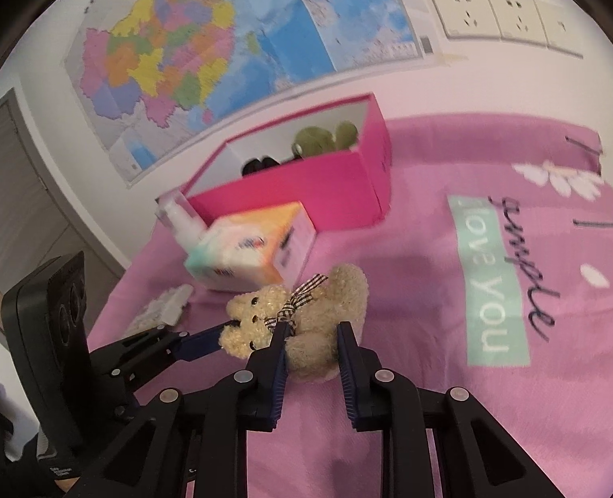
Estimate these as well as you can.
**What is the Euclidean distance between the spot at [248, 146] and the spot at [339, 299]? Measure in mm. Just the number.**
388

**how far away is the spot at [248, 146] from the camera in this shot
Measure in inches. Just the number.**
16.7

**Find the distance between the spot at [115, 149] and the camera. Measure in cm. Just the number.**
57.9

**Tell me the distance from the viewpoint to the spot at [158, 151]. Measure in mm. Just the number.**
540

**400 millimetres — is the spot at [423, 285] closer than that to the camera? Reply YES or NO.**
YES

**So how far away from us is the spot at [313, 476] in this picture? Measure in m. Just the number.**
0.111

